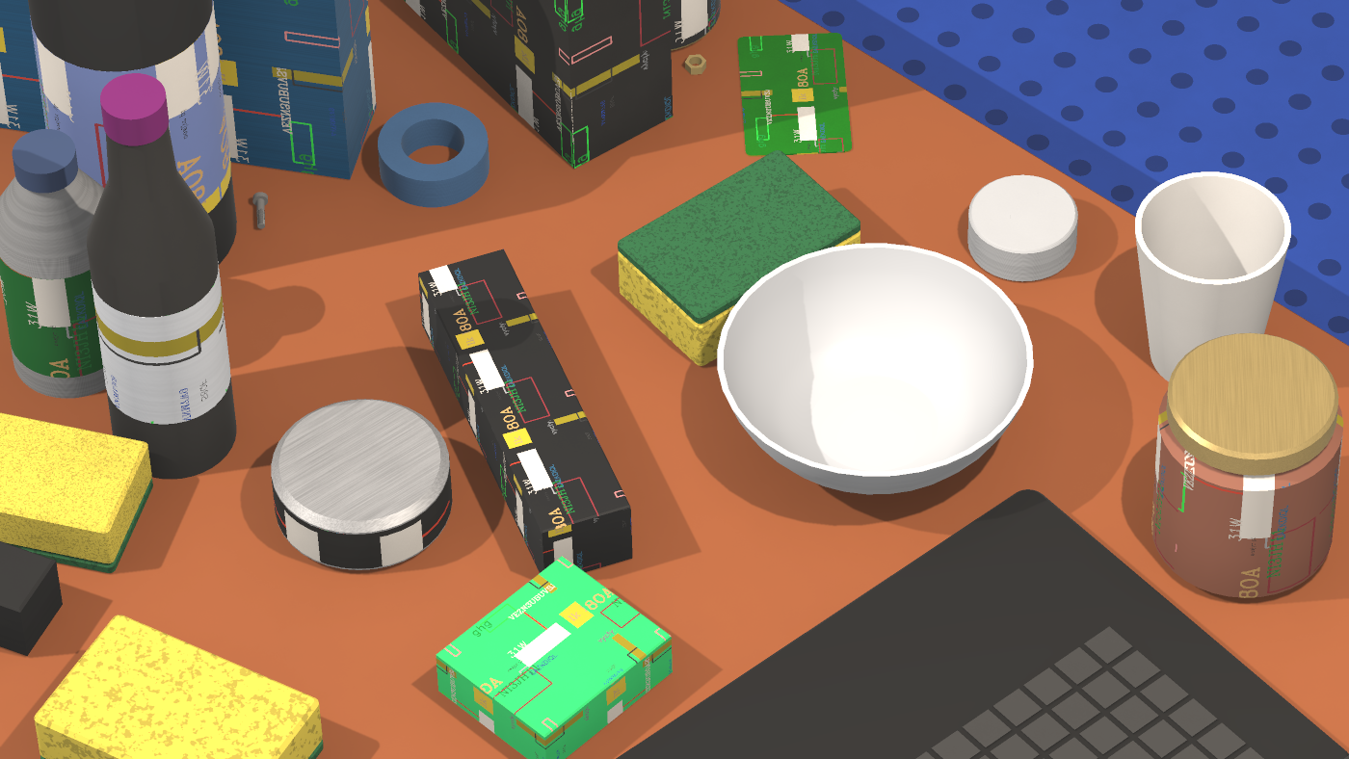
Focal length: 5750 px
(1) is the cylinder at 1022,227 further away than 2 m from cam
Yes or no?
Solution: yes
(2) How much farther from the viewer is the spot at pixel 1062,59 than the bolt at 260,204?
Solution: 0.99 m
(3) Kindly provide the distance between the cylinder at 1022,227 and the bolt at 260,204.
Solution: 0.38 m
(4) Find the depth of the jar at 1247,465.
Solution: 2.64 m
